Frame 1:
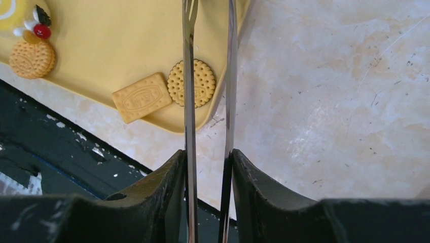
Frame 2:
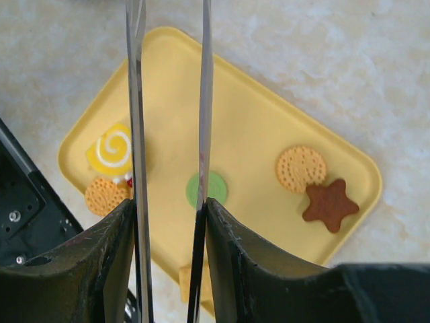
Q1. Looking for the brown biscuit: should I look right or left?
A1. right

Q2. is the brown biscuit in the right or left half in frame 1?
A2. left

